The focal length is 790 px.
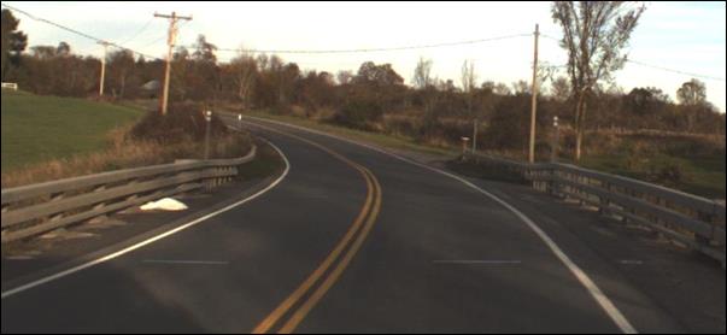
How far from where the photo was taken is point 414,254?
37.4ft

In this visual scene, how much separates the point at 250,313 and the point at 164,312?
82 centimetres

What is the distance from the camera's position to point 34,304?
7.91 metres

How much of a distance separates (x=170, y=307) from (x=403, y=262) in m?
3.84

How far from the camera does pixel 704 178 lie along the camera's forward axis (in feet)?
127

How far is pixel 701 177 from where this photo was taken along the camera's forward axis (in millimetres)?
39375

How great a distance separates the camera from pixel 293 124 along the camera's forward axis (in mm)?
75000

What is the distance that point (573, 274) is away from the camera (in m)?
9.88

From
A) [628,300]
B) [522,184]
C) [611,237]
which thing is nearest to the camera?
[628,300]

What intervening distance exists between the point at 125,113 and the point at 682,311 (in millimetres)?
66039

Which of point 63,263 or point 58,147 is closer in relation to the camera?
point 63,263

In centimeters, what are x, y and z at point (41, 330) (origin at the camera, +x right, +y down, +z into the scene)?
(-279, 142, 687)

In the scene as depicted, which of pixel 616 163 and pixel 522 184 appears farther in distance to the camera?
pixel 616 163

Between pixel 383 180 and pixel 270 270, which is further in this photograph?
pixel 383 180

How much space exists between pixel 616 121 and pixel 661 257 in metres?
58.1

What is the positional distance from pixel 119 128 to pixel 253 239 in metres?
41.4

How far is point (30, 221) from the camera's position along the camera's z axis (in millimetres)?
12203

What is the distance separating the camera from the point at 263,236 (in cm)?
1308

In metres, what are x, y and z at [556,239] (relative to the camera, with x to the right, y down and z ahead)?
(3.17, 1.18, 13.03)

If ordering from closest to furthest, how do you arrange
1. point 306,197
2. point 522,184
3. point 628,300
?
1. point 628,300
2. point 306,197
3. point 522,184

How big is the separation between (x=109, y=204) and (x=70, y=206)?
7.81 feet

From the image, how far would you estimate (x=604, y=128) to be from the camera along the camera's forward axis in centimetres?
6556

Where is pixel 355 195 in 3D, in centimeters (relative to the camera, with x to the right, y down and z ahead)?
(-23, 76, 2141)
